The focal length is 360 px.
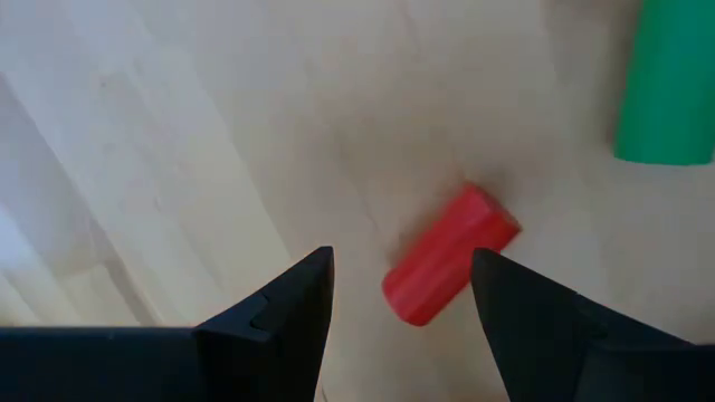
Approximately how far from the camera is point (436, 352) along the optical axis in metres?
0.192

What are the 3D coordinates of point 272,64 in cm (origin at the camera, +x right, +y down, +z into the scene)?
(-3.9, -6.1, 15.6)

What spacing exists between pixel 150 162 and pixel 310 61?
95 millimetres

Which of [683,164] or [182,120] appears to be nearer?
[683,164]

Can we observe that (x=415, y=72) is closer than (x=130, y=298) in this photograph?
Yes

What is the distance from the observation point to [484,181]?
0.528 ft

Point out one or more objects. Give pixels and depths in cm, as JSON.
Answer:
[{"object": "red cylinder", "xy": [449, 254], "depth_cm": 14.5}]

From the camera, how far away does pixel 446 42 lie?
145mm

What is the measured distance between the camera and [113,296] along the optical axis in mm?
209

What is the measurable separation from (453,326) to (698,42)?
0.147m

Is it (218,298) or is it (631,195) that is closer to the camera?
(631,195)

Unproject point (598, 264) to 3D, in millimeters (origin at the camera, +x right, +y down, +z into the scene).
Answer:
(110, 28, 166)

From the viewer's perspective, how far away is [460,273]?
0.475 feet

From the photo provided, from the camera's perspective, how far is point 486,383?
0.195 m

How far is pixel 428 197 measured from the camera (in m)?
0.166

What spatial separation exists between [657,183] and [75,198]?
28.1 cm

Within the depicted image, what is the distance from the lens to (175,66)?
0.532ft

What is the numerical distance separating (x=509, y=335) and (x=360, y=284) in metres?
0.109
